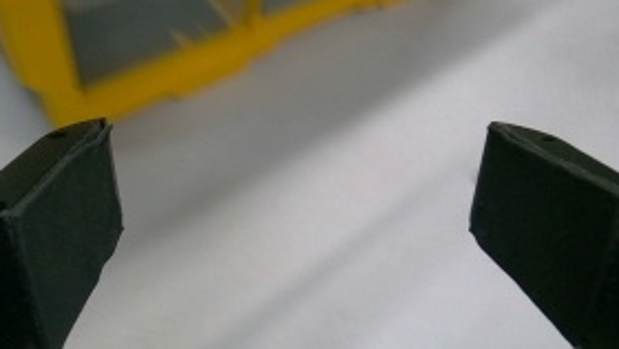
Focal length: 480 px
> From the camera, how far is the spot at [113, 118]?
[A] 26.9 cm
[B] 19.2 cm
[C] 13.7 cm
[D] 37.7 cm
[A]
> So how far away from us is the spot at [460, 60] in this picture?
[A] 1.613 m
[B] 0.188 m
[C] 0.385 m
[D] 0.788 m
[C]
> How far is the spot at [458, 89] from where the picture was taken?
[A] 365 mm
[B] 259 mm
[A]
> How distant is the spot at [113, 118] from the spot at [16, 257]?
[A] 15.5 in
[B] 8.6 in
[B]
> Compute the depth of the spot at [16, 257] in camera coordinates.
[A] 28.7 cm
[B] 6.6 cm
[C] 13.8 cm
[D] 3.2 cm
[B]
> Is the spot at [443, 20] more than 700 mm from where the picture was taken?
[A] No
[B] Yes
[A]
